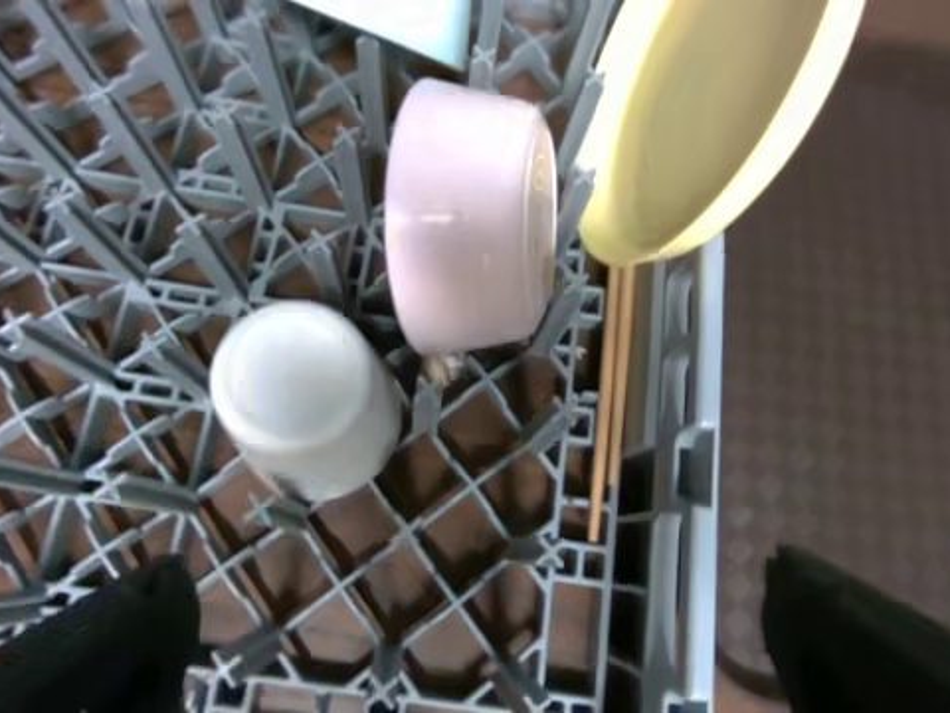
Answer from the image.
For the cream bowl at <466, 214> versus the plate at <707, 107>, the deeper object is the plate.
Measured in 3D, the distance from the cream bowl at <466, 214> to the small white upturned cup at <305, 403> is 0.089 meters.
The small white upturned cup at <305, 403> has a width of 0.057 meters.
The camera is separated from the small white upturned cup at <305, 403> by 0.220 meters.
